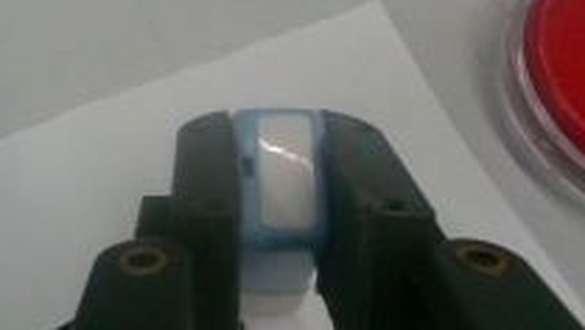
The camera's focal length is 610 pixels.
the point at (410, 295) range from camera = 3 inches
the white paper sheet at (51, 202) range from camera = 5 inches
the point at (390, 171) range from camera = 3 inches
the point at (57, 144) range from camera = 6 inches
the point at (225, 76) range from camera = 6 inches
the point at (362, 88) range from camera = 6 inches
